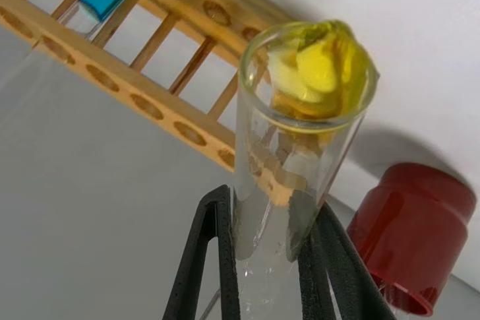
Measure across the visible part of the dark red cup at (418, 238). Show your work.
Real size ≈ 7.5 cm
Edges: (357, 210), (457, 257)
Size in pixels = √((457 - 357)² + (257 - 210)²) = 110 px
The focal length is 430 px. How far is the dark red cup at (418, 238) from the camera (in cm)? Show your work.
Distance = focal length × real size / size in pixels = 430 × 7.5 / 110 = 29.3 cm
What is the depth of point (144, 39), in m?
0.374
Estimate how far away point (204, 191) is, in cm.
45.4
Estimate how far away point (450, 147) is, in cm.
26.9
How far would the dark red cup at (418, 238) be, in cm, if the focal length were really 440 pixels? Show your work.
Distance = focal length × real size / size in pixels = 440 × 7.5 / 110 = 30.0 cm
